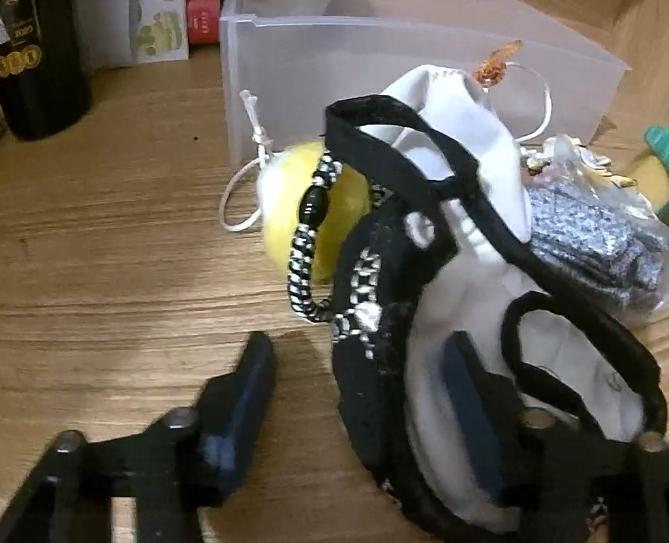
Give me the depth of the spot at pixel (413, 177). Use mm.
103 mm

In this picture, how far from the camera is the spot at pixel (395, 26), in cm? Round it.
16 cm

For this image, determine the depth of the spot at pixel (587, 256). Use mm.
143 mm

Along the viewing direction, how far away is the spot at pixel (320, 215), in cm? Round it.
12 cm

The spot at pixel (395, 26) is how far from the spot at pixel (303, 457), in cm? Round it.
18 cm

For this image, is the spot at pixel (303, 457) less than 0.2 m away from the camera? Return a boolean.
true

